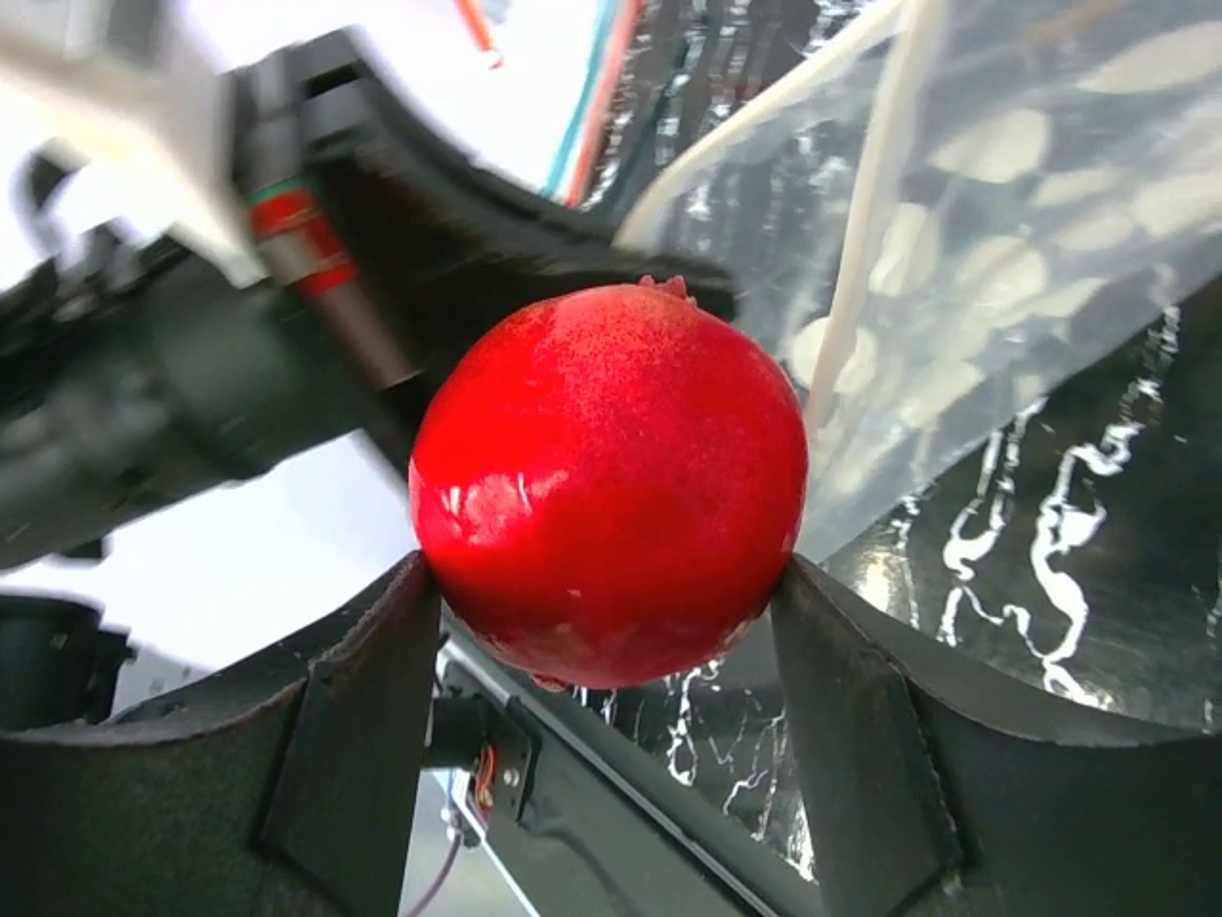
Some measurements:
Do you know how wide the round red fruit is? Answer in meters.
0.068 m
Which one's nearer, the round red fruit or the bag?
Closer: the round red fruit
Between the bag at (993, 251) and the round red fruit at (611, 488), what's the distance? Answer in meters.
My estimate is 0.318 m.
